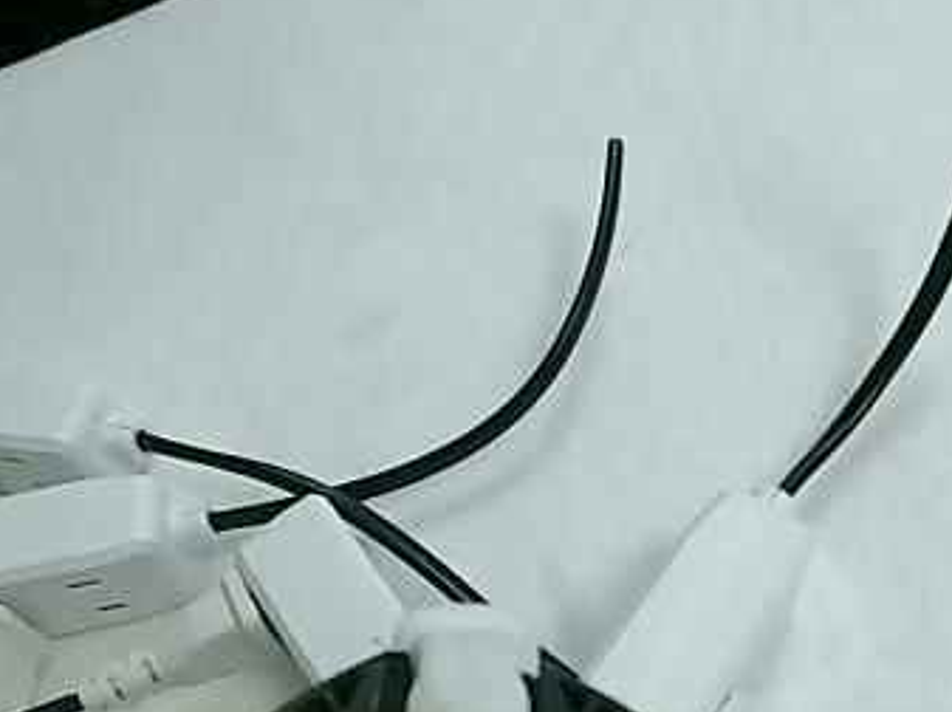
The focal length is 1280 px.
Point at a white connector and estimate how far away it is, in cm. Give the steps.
Position in the image: (86, 555)
Opposite edges: (57, 488), (86, 629)
Span in the image = √((86 - 57)² + (629 - 488)²) = 144 px
Real span ≈ 3.0 cm
Depth = focal length · real span / span in the image = 1280 · 3.0 / 144 = 26.7 cm
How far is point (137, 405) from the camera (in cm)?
30.3
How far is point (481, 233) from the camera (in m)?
0.30
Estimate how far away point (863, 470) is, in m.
0.24
